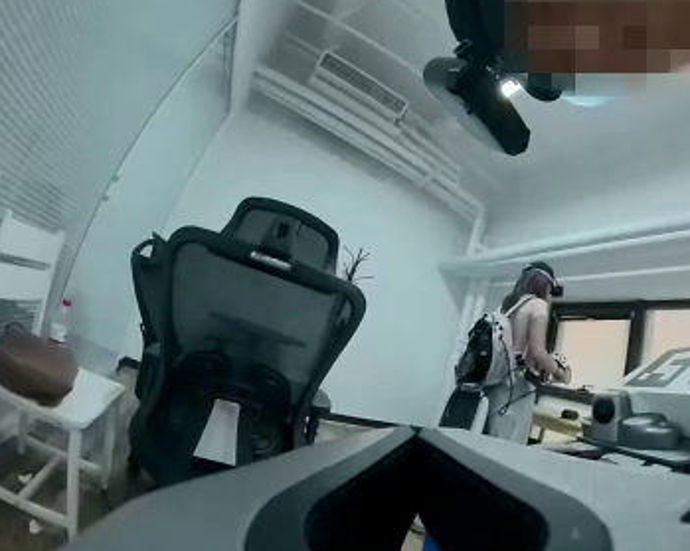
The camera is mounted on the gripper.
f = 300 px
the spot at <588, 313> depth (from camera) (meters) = 2.23
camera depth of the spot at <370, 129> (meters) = 2.81
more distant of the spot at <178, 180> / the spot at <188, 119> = spot at <178, 180>
